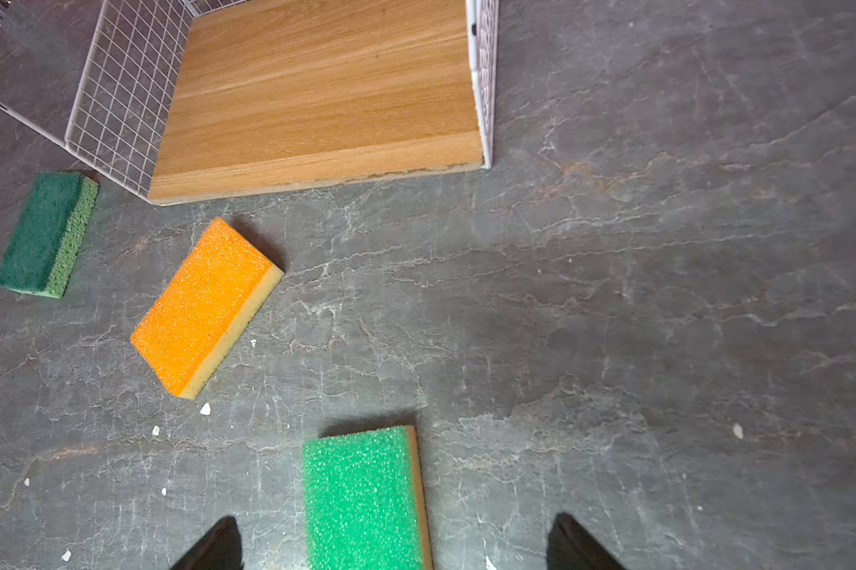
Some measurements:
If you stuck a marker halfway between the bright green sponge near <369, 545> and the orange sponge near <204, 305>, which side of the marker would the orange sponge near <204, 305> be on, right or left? left
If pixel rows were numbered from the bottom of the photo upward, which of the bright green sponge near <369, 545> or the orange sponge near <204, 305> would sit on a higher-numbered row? the orange sponge
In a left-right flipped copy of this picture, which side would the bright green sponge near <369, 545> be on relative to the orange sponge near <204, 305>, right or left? left
